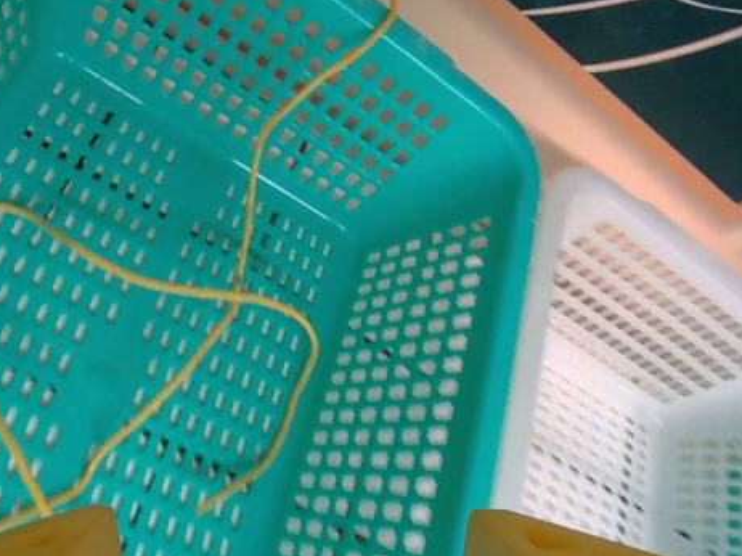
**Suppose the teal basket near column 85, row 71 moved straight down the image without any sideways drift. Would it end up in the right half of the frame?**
no

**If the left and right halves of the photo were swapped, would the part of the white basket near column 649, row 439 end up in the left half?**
yes

